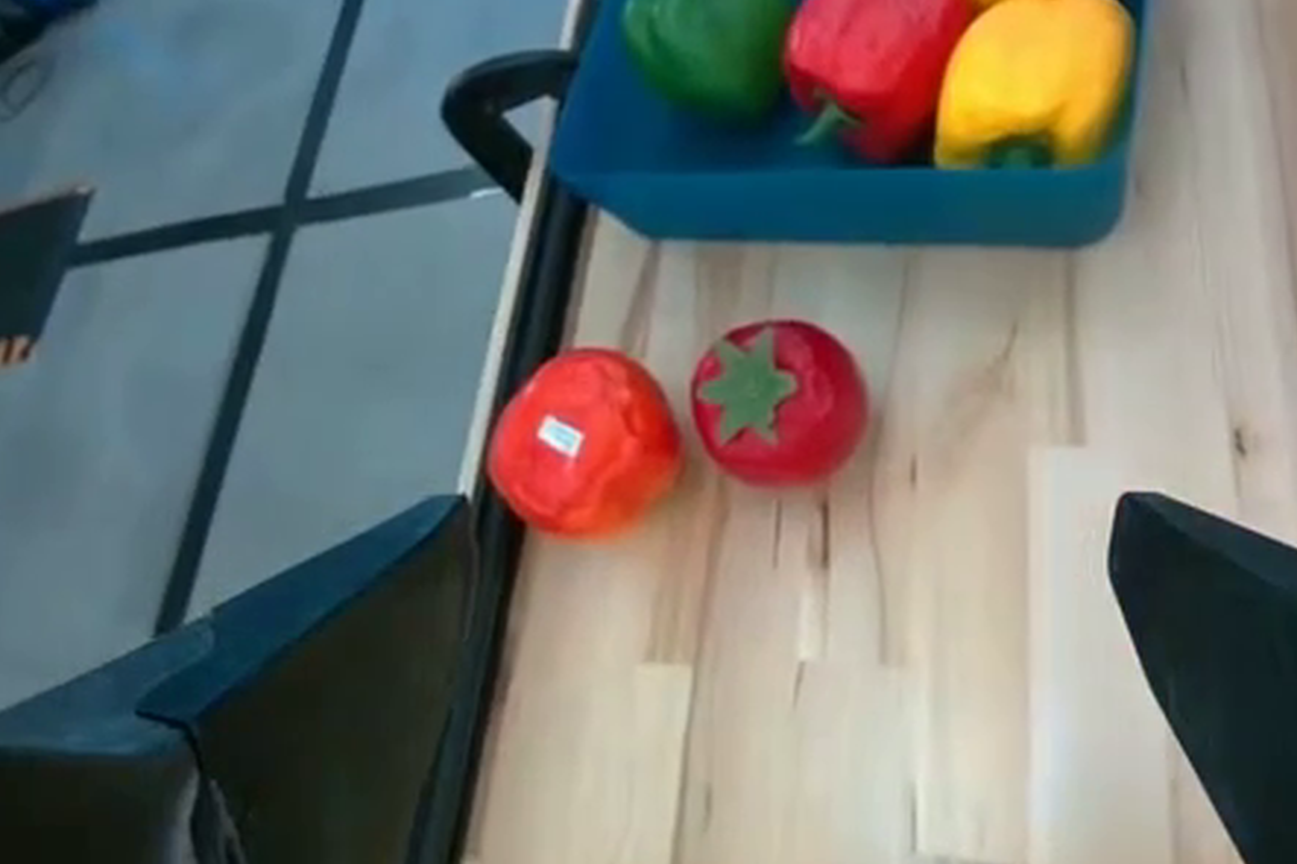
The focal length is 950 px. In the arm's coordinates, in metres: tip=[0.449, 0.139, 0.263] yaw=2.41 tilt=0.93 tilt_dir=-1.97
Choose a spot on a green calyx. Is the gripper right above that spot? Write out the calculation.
Green calyx: at (750, 385)
Going straight down, the gripper lands at: (1052, 781)
Offset right in the image ≈ -0.077 m
Offset up in the image ≈ 0.134 m
Image right, in the arm's axes = (cos(yaw), sin(yaw)) = (cos(2.41), sin(2.41)) = (-0.744, 0.668)
Image up, in the arm's axes = (-sin(yaw), cos(yaw)) = (-0.668, -0.744)
Move = offset right * image right + offset up * image up = -0.077 * (-0.744, 0.668) + 0.134 * (-0.668, -0.744) = (-0.032, -0.151) m
Goal = tip + move = (0.449, 0.139) + (-0.032, -0.151) = (0.417, -0.012) m
Distance to move = sqrt((-0.032)^2 + (-0.151)^2) = 0.154 m
Lined up (within 0.02 m)? 0.154 >= 0.02, so no
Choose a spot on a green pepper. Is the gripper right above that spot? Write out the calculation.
Green pepper: at (707, 4)
Going straight down, the gripper lands at: (1052, 781)
Offset right in the image ≈ -0.083 m
Offset up in the image ≈ 0.319 m
Image right, in the arm's axes = (cos(yaw), sin(yaw)) = (cos(2.41), sin(2.41)) = (-0.744, 0.668)
Image up, in the arm's axes = (-sin(yaw), cos(yaw)) = (-0.668, -0.744)
Move = offset right * image right + offset up * image up = -0.083 * (-0.744, 0.668) + 0.319 * (-0.668, -0.744) = (-0.151, -0.293) m
Goal = tip + move = (0.449, 0.139) + (-0.151, -0.293) = (0.298, -0.154) m
Distance to move = sqrt((-0.151)^2 + (-0.293)^2) = 0.330 m
Lined up (within 0.02 m)? 0.330 >= 0.02, so no
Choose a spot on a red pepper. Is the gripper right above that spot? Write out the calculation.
Red pepper: at (882, 19)
Going straight down, the gripper lands at: (1052, 781)
Offset right in the image ≈ -0.008 m
Offset up in the image ≈ 0.282 m
Image right, in the arm's axes = (cos(yaw), sin(yaw)) = (cos(2.41), sin(2.41)) = (-0.744, 0.668)
Image up, in the arm's axes = (-sin(yaw), cos(yaw)) = (-0.668, -0.744)
Move = offset right * image right + offset up * image up = -0.008 * (-0.744, 0.668) + 0.282 * (-0.668, -0.744) = (-0.182, -0.215) m
Goal = tip + move = (0.449, 0.139) + (-0.182, -0.215) = (0.267, -0.076) m
Distance to move = sqrt((-0.182)^2 + (-0.215)^2) = 0.282 m
Lined up (within 0.02 m)? 0.282 >= 0.02, so no
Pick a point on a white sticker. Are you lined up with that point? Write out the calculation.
White sticker: at (557, 432)
Going straight down, the gripper lands at: (1052, 781)
Offset right in the image ≈ -0.161 m
Offset up in the image ≈ 0.131 m
Image right, in the arm's axes = (cos(yaw), sin(yaw)) = (cos(2.41), sin(2.41)) = (-0.744, 0.668)
Image up, in the arm's axes = (-sin(yaw), cos(yaw)) = (-0.668, -0.744)
Move = offset right * image right + offset up * image up = -0.161 * (-0.744, 0.668) + 0.131 * (-0.668, -0.744) = (0.032, -0.205) m
Goal = tip + move = (0.449, 0.139) + (0.032, -0.205) = (0.481, -0.066) m
Distance to move = sqrt(0.032^2 + (-0.205)^2) = 0.207 m
Lined up (within 0.02 m)? 0.207 >= 0.02, so no
